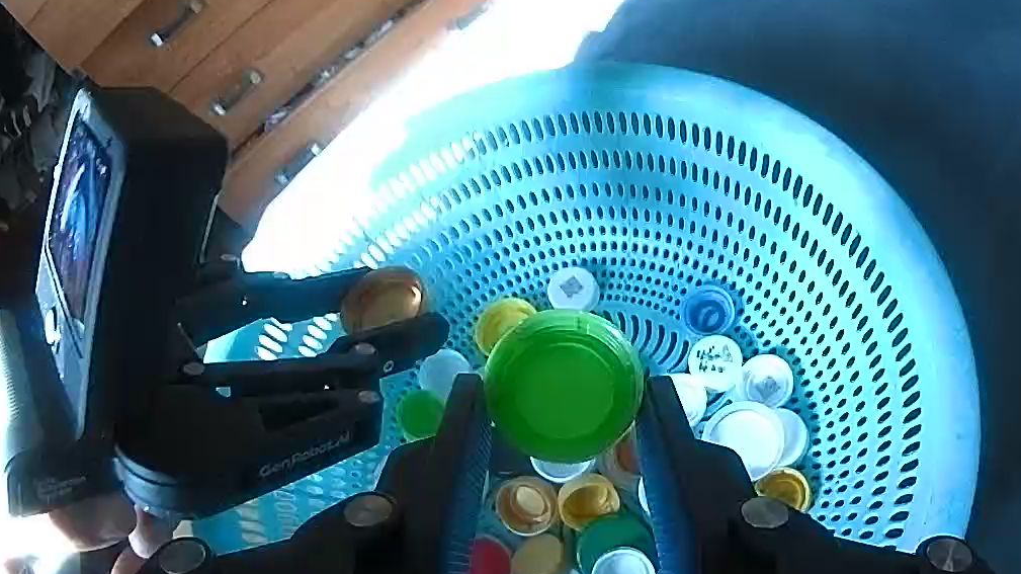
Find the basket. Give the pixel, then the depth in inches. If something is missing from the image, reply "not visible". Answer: (x=769, y=201), 11.3 inches
